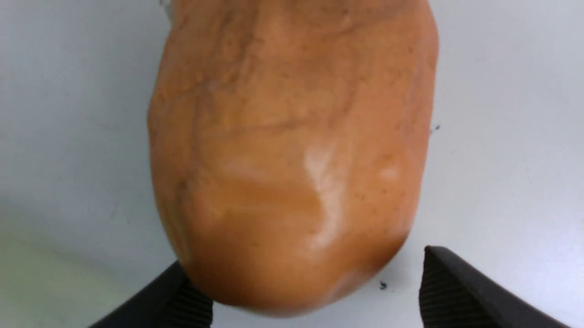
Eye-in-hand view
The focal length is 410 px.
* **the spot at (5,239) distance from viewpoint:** 14.4 cm
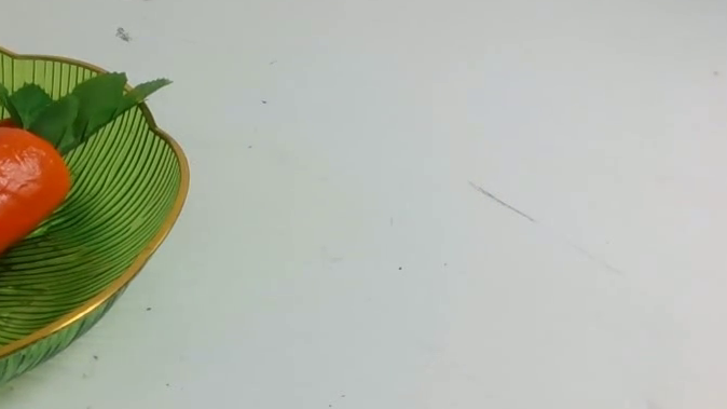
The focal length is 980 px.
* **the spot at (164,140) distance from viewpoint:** 38.0 cm
